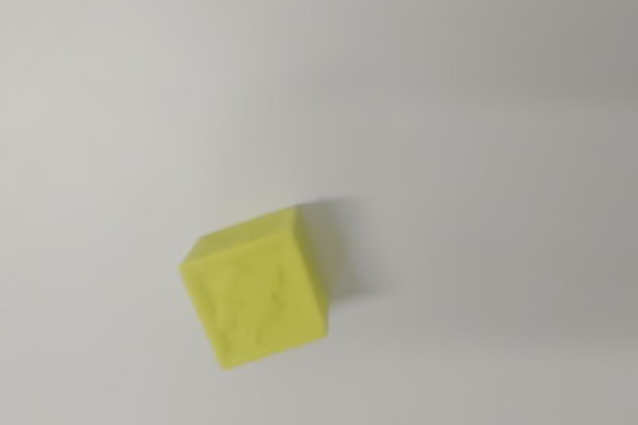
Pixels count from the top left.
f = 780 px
gripper opening for the small yellow cube (cm) = 5.7
